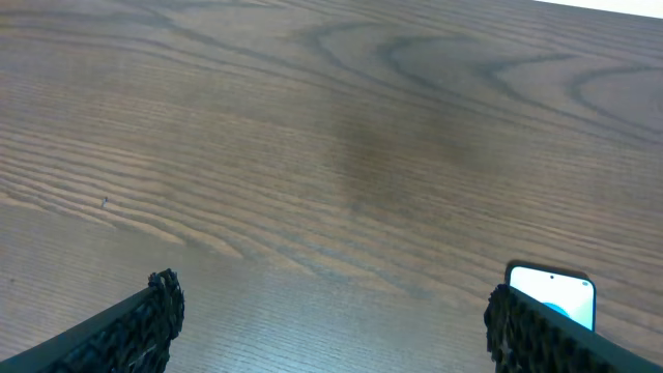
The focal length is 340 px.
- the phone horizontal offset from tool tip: 204 millimetres to the right
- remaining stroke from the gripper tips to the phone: 156 millimetres
